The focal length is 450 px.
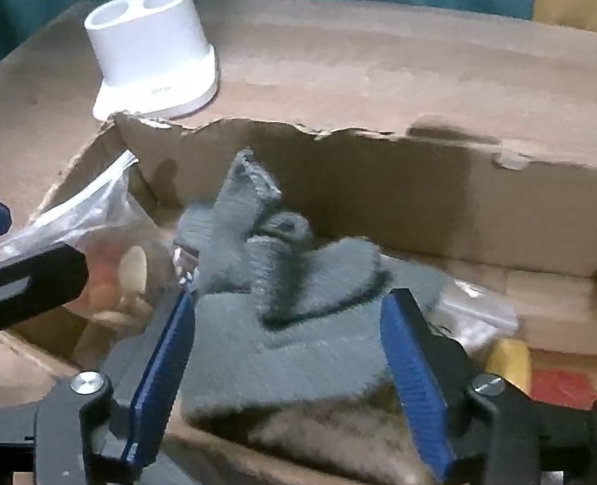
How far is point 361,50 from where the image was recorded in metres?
0.340

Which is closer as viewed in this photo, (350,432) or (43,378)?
(350,432)

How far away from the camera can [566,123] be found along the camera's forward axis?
25.4cm

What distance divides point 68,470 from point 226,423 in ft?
0.331

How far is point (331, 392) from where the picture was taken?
13.1cm

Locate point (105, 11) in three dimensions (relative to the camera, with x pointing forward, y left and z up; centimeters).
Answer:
(30.6, 16.1, 18.6)

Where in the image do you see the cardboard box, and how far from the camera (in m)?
[546,207], 0.160 m

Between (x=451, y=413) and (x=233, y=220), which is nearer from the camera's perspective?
(x=451, y=413)

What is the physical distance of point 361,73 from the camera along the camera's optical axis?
320 mm

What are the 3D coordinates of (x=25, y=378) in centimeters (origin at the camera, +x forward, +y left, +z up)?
(20.0, 14.5, -7.8)

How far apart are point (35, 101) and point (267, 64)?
0.239 m

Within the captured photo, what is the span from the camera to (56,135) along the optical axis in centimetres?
32.8

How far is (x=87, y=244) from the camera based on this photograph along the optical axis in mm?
170

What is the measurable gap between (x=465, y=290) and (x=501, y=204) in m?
0.038

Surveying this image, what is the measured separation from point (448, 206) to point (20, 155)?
1.100ft

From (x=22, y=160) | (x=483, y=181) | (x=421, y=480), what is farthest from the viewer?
(x=22, y=160)

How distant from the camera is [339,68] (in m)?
0.327

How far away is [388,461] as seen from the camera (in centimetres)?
13.3
